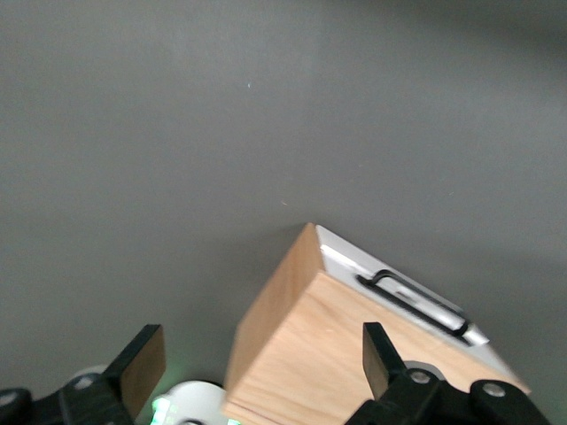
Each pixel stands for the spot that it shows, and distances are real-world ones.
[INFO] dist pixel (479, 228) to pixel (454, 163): 135 millimeters
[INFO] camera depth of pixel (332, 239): 569 millimeters
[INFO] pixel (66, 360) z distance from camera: 709 millimeters
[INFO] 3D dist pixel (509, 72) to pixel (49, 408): 683 millimeters
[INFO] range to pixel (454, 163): 589 millimeters
